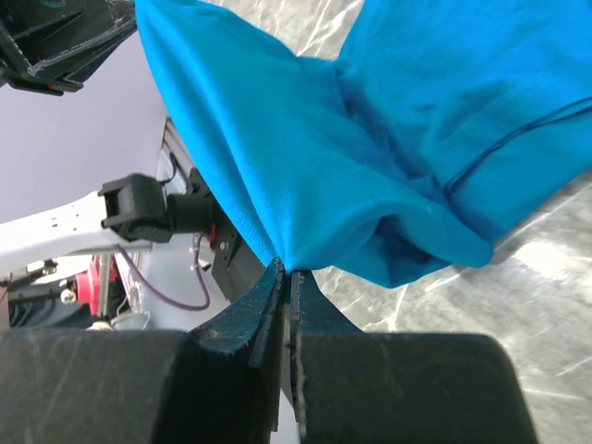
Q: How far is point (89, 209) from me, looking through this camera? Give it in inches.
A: It's roughly 18.6 in from the lens.
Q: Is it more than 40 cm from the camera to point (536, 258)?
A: no
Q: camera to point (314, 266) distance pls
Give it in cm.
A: It's about 13.6 cm away.
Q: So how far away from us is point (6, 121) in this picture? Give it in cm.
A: Point (6, 121) sits about 61.0 cm away.
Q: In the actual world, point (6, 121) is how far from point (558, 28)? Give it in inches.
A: I get 30.2 in.
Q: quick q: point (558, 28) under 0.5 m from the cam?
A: yes
